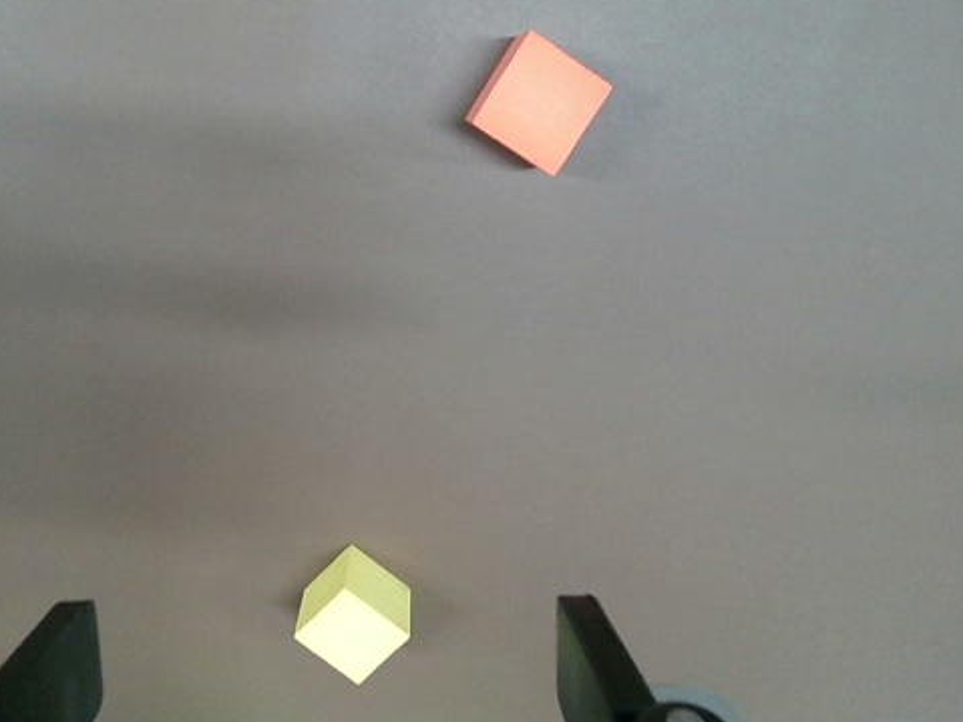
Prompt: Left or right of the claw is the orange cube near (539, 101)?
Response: Right.

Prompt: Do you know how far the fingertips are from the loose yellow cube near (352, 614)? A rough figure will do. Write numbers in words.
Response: Seventeen inches.

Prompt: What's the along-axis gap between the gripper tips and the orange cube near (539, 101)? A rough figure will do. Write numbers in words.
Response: Twelve inches.

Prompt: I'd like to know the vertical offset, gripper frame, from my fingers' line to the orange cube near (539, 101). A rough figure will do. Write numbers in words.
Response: Six inches up.

